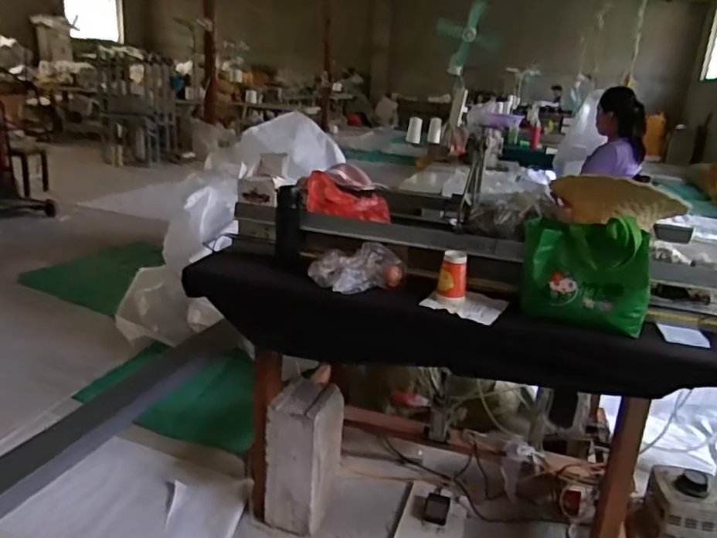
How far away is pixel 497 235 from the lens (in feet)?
4.40

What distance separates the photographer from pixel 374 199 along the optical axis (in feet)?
5.13

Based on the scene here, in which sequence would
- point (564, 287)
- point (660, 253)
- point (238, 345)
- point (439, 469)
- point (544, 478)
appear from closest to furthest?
point (564, 287) → point (660, 253) → point (544, 478) → point (439, 469) → point (238, 345)

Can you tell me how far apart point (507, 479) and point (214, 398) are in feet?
4.10

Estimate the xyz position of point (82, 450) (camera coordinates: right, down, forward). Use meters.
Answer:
(-0.594, 0.389, 1.226)

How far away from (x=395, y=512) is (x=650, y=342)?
917mm

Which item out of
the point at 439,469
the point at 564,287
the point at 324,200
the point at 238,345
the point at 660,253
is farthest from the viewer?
the point at 238,345

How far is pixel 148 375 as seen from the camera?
1.58 meters

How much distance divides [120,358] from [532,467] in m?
1.84

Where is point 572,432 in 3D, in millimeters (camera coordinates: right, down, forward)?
(691, 528, 1846)

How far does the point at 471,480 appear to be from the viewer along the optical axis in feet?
5.96

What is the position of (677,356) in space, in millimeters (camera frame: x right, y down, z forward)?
(658, 181, 1176)

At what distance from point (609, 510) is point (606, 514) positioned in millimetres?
20

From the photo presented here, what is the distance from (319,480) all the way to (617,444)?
2.551ft

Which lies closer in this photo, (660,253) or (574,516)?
(660,253)

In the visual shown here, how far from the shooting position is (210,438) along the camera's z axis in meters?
2.41

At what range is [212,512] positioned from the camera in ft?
5.56

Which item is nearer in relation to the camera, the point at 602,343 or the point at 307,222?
the point at 602,343

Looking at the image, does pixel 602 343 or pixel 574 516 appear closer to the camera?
pixel 602 343

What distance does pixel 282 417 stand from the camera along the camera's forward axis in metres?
1.48

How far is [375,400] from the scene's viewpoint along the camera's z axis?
2.22 metres

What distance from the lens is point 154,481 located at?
1802 mm

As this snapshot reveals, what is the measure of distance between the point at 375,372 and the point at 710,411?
4.008ft
